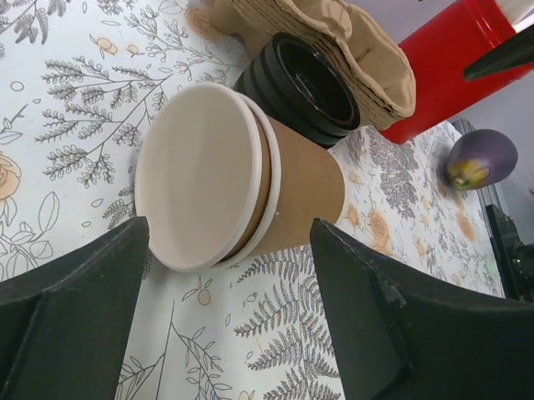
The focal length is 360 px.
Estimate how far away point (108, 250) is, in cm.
10.3
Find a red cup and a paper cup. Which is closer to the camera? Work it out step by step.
Red cup: at (471, 27), depth: about 33.8 cm
Paper cup: at (204, 163), depth: about 16.5 cm
Compare the depths: 16.5 < 33.8
Closer to the camera: paper cup
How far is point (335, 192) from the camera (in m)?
0.202
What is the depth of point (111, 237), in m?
0.115
